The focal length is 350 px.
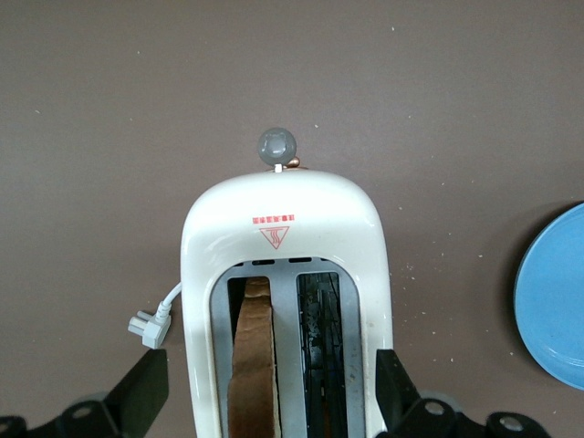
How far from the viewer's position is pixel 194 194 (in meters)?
0.367

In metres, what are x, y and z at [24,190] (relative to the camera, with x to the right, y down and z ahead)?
(-0.288, -0.035, 0.372)

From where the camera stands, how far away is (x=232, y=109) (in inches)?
14.08

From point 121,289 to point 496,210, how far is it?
403mm

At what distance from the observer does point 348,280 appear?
8.18 inches

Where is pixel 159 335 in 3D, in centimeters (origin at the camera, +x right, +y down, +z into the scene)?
(-13.8, 11.4, 35.7)

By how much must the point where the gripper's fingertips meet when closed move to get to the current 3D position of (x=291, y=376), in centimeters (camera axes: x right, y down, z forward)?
(0.8, 3.2, 5.3)

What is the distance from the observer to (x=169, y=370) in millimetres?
385

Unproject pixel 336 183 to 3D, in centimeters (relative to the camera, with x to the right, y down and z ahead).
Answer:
(2.4, -2.3, 20.8)

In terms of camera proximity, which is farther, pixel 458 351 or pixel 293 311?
pixel 458 351

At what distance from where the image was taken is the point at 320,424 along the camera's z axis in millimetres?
232

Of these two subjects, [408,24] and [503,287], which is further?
[503,287]

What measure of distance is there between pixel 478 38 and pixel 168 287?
404 mm

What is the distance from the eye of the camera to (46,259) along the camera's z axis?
0.379 m

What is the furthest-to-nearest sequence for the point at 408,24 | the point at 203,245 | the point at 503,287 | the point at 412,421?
the point at 503,287 > the point at 408,24 > the point at 203,245 > the point at 412,421

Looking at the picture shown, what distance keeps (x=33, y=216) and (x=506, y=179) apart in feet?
1.630

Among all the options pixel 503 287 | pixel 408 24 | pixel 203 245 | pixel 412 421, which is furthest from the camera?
pixel 503 287

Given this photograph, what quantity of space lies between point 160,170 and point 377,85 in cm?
23.7

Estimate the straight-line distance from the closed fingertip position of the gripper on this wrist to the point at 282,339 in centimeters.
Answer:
5.1

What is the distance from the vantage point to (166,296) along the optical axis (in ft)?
1.243

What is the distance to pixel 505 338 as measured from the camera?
1.221 ft

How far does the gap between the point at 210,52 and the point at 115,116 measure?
11.8 centimetres

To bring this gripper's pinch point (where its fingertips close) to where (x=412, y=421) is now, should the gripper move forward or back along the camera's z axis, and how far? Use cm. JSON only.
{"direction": "back", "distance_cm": 6.6}

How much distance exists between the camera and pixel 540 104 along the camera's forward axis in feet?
1.142

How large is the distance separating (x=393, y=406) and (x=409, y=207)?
0.876 ft

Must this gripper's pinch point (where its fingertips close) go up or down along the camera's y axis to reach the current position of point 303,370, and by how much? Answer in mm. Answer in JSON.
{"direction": "down", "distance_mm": 29}
